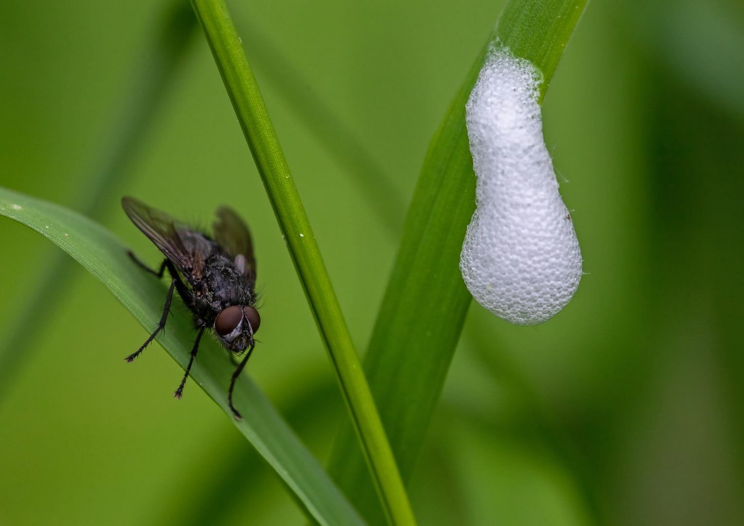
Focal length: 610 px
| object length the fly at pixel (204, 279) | 0.4 inches. |
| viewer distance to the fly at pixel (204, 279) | 1.1 inches. |
